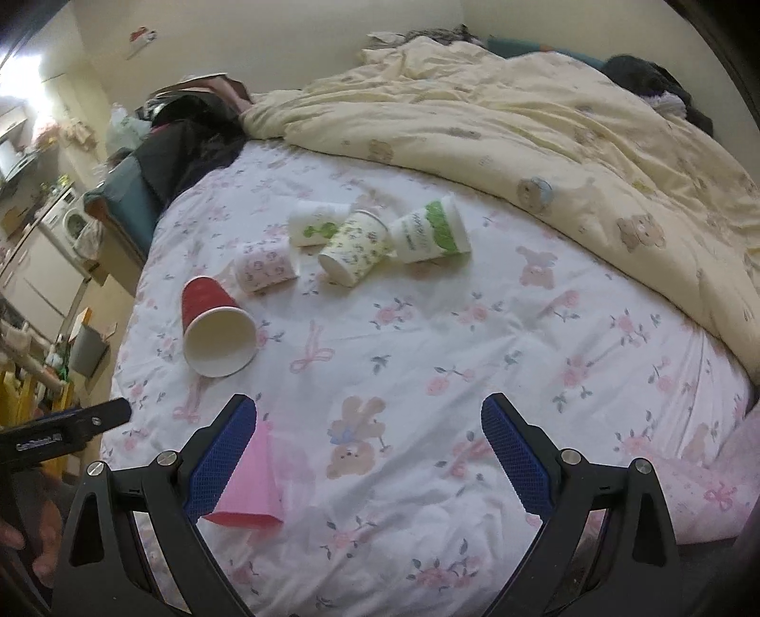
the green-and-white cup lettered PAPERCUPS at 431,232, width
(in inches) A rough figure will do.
The green-and-white cup lettered PAPERCUPS at 431,232 is approximately 2 inches in width.
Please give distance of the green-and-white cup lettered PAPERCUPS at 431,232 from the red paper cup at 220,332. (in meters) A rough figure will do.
The distance from the green-and-white cup lettered PAPERCUPS at 431,232 to the red paper cup at 220,332 is 0.25 meters.
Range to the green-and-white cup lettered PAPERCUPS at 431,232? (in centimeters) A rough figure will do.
The green-and-white cup lettered PAPERCUPS at 431,232 has a depth from the camera of 29 centimeters.
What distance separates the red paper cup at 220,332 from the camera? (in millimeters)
The red paper cup at 220,332 sits 281 millimeters from the camera.
